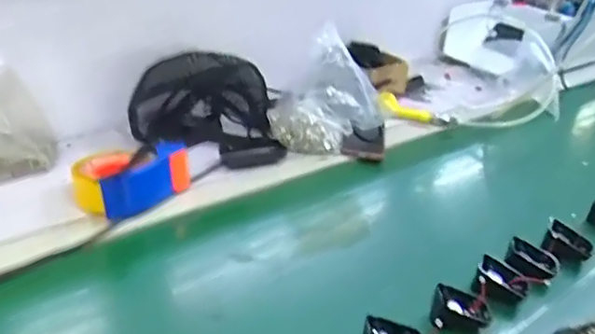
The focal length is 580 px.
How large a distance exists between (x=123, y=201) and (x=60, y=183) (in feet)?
0.38

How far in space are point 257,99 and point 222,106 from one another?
0.07m

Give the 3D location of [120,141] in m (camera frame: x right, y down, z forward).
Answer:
(-0.292, -0.042, 0.957)

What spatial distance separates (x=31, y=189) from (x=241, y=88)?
39.7 cm

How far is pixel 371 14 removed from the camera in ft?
5.12

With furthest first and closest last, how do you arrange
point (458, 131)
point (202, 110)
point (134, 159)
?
point (458, 131) → point (202, 110) → point (134, 159)

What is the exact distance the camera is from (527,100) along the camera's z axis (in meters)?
1.27

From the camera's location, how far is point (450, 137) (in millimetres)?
1189

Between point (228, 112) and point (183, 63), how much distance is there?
0.14m

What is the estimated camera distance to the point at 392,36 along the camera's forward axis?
1.55 meters

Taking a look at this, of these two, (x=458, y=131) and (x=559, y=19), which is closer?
(x=458, y=131)

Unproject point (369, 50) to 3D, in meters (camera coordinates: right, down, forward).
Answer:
(0.157, -0.252, 1.258)

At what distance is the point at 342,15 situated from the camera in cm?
161.5

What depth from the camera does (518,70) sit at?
1415mm

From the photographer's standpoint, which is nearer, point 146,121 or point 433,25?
point 146,121

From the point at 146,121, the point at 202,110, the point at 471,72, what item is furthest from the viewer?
the point at 471,72

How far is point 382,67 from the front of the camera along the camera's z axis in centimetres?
118.9

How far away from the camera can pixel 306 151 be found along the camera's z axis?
3.248ft

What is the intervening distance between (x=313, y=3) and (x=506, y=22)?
1.739ft

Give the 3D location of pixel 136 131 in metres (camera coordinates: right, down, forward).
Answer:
(-0.266, -0.059, 0.956)

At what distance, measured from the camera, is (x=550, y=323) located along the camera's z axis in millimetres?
729

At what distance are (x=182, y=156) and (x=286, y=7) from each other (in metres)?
0.99
